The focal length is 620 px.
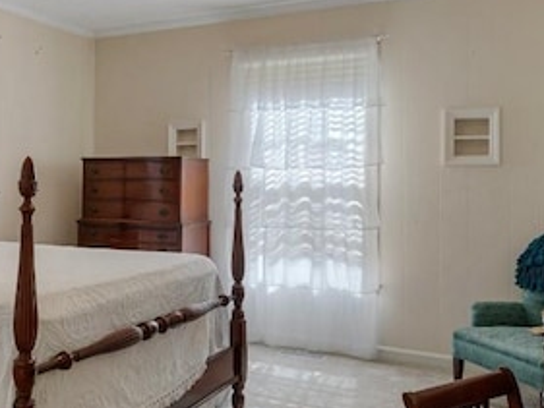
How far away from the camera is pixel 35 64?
4861 mm

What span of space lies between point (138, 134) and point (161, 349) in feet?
10.3

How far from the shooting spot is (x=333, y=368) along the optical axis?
4.39m

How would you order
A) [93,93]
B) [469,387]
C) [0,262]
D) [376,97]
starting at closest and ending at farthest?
[469,387] < [0,262] < [376,97] < [93,93]

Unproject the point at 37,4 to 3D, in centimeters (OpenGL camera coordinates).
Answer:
(-184, 157, -459)

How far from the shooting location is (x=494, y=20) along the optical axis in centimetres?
430

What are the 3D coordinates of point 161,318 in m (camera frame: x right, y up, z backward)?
(-0.47, -0.47, -2.56)

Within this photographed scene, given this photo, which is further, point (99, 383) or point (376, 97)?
point (376, 97)

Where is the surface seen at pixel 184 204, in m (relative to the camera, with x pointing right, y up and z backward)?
(-0.68, 0.00, -4.68)

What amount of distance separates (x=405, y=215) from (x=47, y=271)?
273cm

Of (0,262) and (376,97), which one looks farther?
(376,97)

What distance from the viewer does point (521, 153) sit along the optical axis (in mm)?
4282

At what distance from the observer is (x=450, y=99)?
4413 millimetres

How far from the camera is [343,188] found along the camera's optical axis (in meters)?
4.62

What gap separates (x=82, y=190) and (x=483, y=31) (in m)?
3.39

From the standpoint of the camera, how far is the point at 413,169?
4515 mm

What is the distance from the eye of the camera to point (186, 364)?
279 centimetres

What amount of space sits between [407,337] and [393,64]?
1.94 m

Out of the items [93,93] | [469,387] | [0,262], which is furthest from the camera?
[93,93]

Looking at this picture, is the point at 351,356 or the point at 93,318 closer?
the point at 93,318

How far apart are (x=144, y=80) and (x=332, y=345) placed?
2.71 metres

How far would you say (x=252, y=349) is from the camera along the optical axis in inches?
190

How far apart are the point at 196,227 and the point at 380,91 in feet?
5.61
